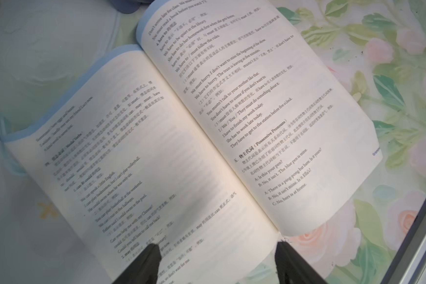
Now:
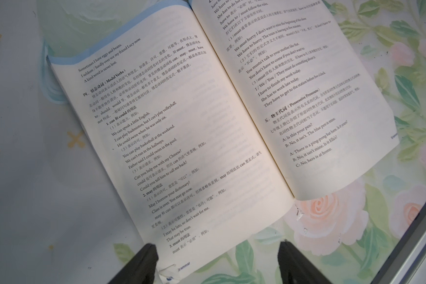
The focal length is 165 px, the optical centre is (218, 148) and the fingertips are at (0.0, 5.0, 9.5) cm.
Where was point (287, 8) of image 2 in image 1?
[242, 34]
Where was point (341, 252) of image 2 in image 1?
[336, 274]
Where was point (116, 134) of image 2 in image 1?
[85, 199]
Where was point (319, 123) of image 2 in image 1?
[289, 158]
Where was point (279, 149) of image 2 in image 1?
[254, 187]
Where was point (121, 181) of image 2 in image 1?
[98, 246]
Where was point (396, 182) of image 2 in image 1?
[387, 191]
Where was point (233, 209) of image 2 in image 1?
[215, 257]
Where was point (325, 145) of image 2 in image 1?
[299, 181]
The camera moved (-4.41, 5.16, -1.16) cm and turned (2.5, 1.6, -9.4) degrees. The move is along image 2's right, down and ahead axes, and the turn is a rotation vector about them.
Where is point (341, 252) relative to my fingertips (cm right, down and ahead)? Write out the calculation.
Same point in image 1: (336, 274)
Lens distortion: small
With the camera's turn undone = (336, 274) rotated by (-2.5, -1.6, 9.4) degrees = (310, 301)
Disparity in y = 301 − 252 = 49 px
Pixels from centre = 301 − 148 = 153 px
Depth = (focal length × move down − pixels from centre × move ahead) / disparity = (165 × 5.16 − 153 × (-1.16)) / 49 = (851.4 − (-177.48)) / 49 = 1028.88 / 49 = 21.0 cm
Right of the camera ≈ 15.8 cm
Down from the camera ≈ 12.4 cm
From the fingertips = (right, down, depth) − fingertips = (15.8, 12.4, 21.0) − (0.0, 5.0, 9.5) = (15.8, 7.4, 11.5) cm
Between the fingers? no
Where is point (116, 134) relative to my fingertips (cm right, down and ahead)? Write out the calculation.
Same point in image 1: (85, 199)
Lens distortion: small, but non-square pixels can throw off triangulation
Estimated depth ≈ 18.8 cm
Right of the camera = (x − centre x) × depth / focal length = (116 − 218) × 18.8 / 165 = -11.6 cm
Down from the camera = (y − centre y) × depth / focal length = (134 − 148) × 18.8 / 165 = -1.6 cm
From the fingertips = (right, down, depth) − fingertips = (-11.6, -1.6, 18.8) − (0.0, 5.0, 9.5) = (-11.6, -6.6, 9.3) cm
Between the fingers? no
